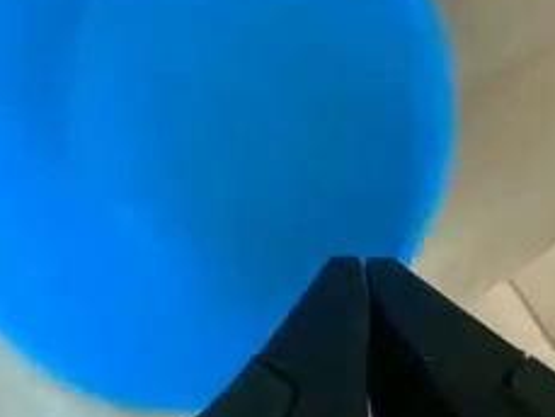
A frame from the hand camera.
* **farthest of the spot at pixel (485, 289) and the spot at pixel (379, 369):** the spot at pixel (485, 289)
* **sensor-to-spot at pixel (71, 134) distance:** 21.4 cm
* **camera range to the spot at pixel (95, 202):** 21.5 cm
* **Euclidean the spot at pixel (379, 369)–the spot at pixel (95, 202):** 14.0 cm
